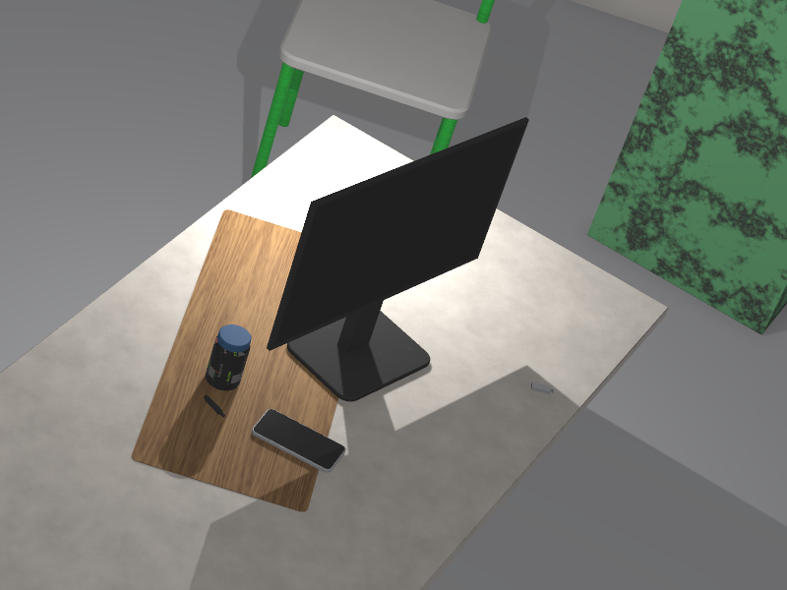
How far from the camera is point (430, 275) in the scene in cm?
399.0

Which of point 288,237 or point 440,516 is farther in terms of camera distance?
point 288,237

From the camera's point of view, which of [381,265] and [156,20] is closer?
[381,265]

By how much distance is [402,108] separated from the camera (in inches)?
229.84

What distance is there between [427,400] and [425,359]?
9.4cm

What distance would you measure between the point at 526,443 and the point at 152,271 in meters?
0.718

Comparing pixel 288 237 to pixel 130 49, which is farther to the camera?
pixel 130 49

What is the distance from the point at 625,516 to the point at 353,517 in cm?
133.9

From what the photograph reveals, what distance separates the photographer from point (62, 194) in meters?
5.230

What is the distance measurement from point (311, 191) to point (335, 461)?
2.371 ft

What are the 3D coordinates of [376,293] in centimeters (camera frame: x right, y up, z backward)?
(-2.9, 0.2, -388.7)

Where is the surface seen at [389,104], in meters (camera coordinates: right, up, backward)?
(-0.011, 0.483, -5.835)

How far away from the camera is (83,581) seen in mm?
3443

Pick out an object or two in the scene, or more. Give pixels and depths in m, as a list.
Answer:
- monitor [387, 259]: 3.837 m
- jar [228, 357]: 3.780 m

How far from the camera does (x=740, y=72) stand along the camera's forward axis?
5203 mm

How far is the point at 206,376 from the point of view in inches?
151.05

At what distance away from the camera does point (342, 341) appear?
3970 mm

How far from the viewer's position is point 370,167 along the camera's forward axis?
4.418 m
